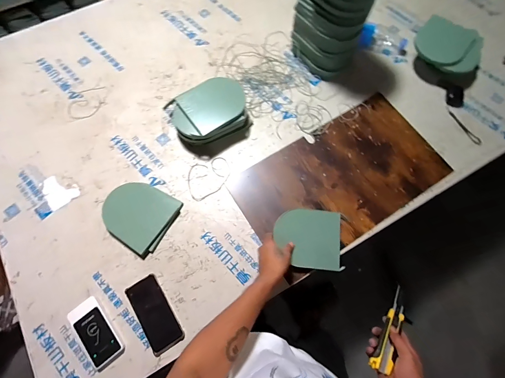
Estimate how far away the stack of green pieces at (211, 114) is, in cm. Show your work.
Opposite edges: (175, 128), (244, 91)
True span across the view ~ 22.2 cm
Span in pixels = sqrt((244 - 175)**2 + (128 - 91)**2) = 78 px
Focal length ~ 270 px
Distance from the camera = focal length * true span / span in pixels = 270 * 22.2 / 78 = 76.8 cm
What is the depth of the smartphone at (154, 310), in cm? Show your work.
Opposite edges: (137, 282), (171, 347)
True span across the view ~ 17.3 cm
Span in pixels = sqrt((171 - 137)**2 + (347 - 282)**2) = 73 px
Distance from the camera = focal length * true span / span in pixels = 270 * 17.3 / 73 = 64.0 cm
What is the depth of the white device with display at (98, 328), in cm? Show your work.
Opposite edges: (78, 305), (111, 361)
True span across the view ~ 14.9 cm
Span in pixels = sqrt((111 - 78)**2 + (361 - 305)**2) = 65 px
Distance from the camera = focal length * true span / span in pixels = 270 * 14.9 / 65 = 61.9 cm
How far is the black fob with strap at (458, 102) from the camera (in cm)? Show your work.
Opposite edges: (454, 84), (475, 144)
True span across the view ~ 19.7 cm
Span in pixels = sqrt((475 - 454)**2 + (144 - 84)**2) = 64 px
Distance from the camera = focal length * true span / span in pixels = 270 * 19.7 / 64 = 83.1 cm
